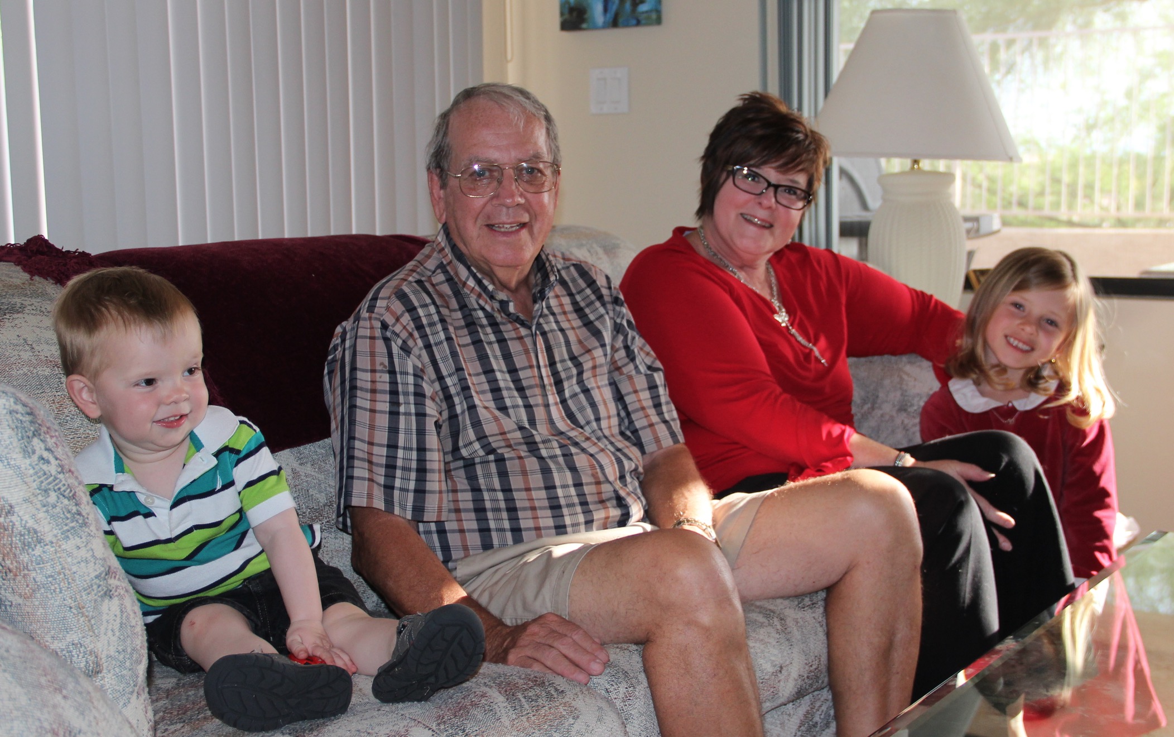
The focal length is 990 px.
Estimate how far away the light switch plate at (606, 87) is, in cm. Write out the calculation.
Edge pixels: (609, 67), (609, 113)
Real size ≈ 14.3 cm
Size in the image = 113 - 67 = 46 px
Distance from the camera = focal length * real size / size in the image = 990 * 14.3 / 46 = 307.8 cm
